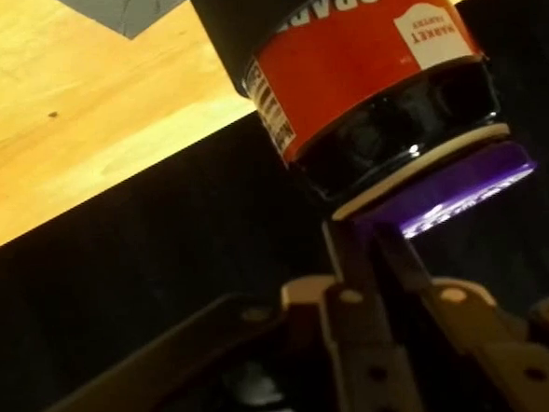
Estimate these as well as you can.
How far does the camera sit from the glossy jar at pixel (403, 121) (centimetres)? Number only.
19.5
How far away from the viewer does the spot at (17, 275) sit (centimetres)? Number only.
80.9
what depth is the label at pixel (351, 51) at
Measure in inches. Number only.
7.8
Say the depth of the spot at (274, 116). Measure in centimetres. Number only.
21.4
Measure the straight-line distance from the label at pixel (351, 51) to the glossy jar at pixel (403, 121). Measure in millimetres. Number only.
25
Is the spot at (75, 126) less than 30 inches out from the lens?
Yes.
